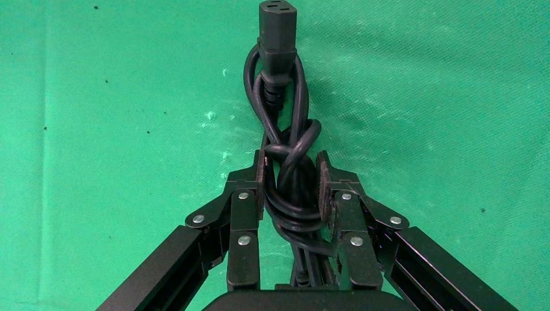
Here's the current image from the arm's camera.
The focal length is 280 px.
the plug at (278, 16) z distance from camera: 5.0 inches.
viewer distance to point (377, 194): 7.0 inches.
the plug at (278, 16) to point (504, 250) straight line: 7.5 inches.
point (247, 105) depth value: 7.1 inches.
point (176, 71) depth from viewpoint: 7.1 inches.
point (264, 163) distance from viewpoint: 6.1 inches.
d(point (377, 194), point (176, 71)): 5.9 inches.
